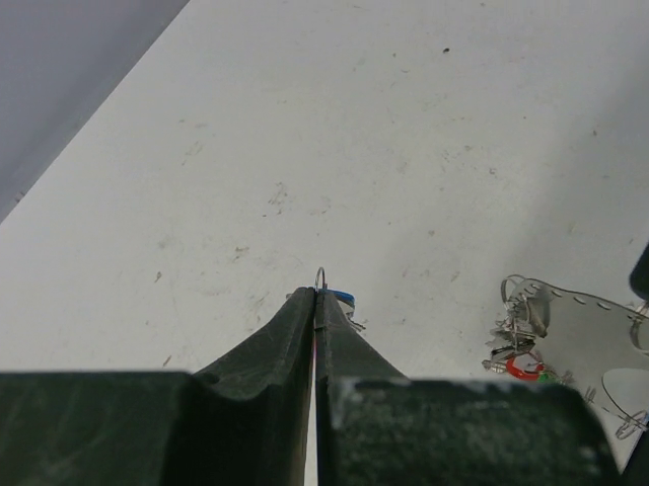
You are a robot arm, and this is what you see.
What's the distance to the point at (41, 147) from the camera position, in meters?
about 0.625 meters

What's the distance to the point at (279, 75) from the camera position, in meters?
about 0.529 meters

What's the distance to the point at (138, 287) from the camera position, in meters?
about 0.467 meters

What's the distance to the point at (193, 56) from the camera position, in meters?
about 0.600 meters

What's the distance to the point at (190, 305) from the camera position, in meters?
about 0.435 meters

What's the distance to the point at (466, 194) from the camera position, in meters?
about 0.386 meters

